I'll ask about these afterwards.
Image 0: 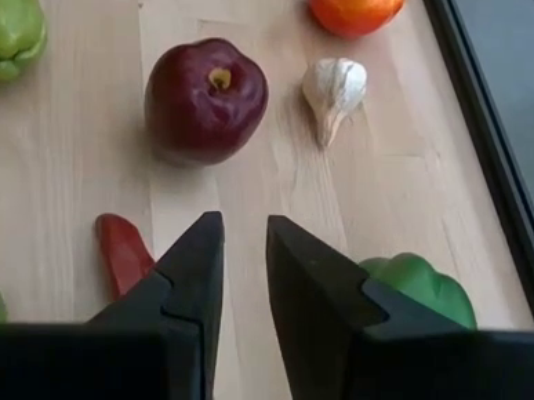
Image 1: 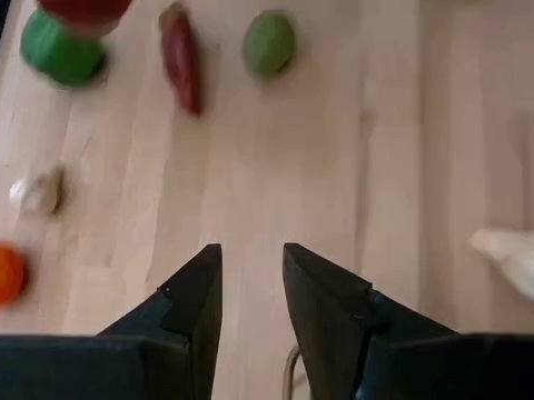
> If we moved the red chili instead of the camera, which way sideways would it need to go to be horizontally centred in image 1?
right
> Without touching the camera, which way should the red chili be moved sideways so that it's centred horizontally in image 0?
right
